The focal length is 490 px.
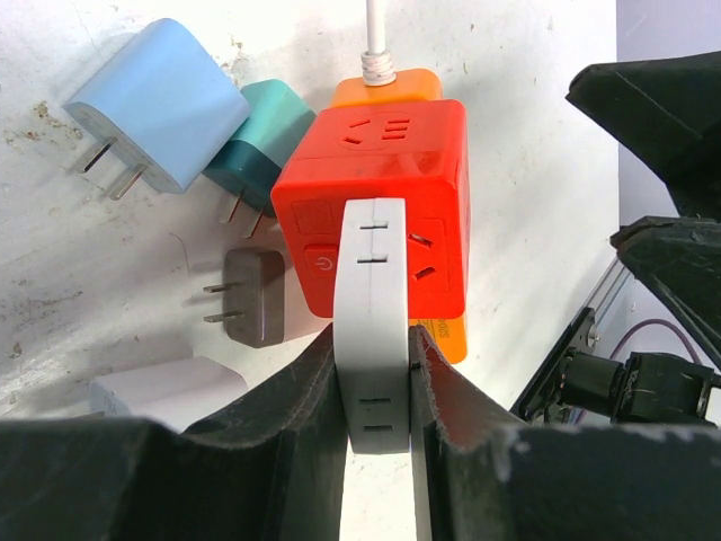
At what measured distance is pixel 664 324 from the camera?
0.75 metres

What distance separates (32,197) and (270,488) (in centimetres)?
14.7

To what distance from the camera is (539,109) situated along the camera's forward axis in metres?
0.42

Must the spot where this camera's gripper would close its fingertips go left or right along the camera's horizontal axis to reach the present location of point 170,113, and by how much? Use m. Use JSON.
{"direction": "left", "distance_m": 0.069}

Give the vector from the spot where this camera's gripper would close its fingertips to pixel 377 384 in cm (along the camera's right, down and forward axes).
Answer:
(-0.2, 0.8, -3.5)

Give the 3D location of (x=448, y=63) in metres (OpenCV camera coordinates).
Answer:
(0.059, -0.135, 0.317)

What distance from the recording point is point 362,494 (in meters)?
0.31

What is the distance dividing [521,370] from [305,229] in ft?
1.24

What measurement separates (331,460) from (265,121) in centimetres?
13.5

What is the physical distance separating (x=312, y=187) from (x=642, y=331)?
0.78 metres

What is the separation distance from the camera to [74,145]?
0.17 m

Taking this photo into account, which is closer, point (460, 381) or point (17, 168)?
point (460, 381)

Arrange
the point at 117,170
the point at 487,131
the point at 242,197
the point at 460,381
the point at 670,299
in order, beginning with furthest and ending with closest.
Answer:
the point at 487,131 > the point at 242,197 > the point at 117,170 > the point at 670,299 > the point at 460,381

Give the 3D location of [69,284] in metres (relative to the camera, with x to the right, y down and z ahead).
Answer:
(-0.101, 0.005, 0.177)

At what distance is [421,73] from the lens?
206 mm

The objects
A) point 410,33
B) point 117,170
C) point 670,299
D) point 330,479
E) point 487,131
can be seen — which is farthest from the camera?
point 487,131

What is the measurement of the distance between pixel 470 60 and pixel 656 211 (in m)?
0.49

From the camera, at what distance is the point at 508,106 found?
38.1cm

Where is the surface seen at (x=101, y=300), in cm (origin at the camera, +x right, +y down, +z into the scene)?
(-9.5, 1.1, 18.6)

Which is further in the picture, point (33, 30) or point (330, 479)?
point (33, 30)

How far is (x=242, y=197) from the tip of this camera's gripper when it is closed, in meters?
0.10

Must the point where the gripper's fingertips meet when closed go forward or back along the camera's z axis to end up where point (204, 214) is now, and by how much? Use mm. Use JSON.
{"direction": "forward", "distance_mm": 61}

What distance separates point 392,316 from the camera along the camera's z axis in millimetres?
110

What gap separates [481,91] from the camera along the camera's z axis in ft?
1.15

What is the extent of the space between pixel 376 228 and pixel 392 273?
0.02 meters

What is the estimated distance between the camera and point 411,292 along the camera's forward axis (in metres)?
0.17

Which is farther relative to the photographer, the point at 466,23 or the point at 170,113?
the point at 466,23
